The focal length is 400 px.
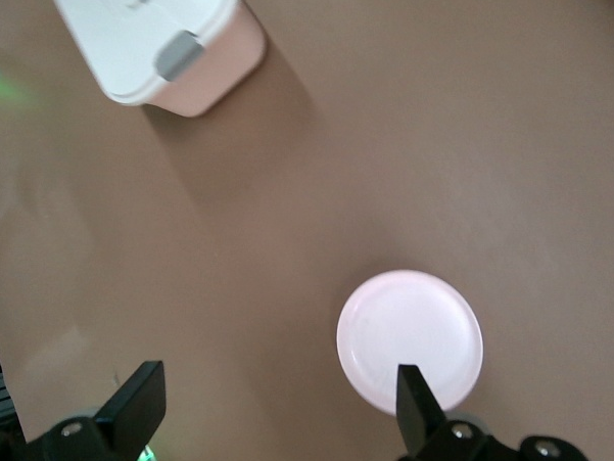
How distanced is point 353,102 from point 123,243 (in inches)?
18.36

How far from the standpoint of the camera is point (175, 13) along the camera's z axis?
495 millimetres

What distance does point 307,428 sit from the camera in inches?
22.06

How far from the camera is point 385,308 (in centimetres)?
53.1

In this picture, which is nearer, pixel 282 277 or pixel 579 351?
pixel 579 351

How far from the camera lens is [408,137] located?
21.32 inches

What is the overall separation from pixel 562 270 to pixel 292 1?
548mm

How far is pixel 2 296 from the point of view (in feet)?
2.64

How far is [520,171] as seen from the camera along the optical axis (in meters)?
0.49

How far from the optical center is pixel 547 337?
46.5 cm

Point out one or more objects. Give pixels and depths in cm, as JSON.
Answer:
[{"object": "box", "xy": [155, 34], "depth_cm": 50.4}, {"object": "pink plate", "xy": [410, 339], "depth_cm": 51.7}]

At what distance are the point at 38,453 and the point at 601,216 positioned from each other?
0.55m

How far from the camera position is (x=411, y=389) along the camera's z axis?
0.13 metres

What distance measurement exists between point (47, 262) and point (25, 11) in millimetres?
544

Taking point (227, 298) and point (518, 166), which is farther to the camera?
point (227, 298)

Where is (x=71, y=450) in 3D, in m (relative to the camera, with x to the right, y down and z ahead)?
(-0.059, 0.055, 0.099)

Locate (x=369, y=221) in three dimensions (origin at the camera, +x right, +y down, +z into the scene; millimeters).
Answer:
(87, -13, 552)
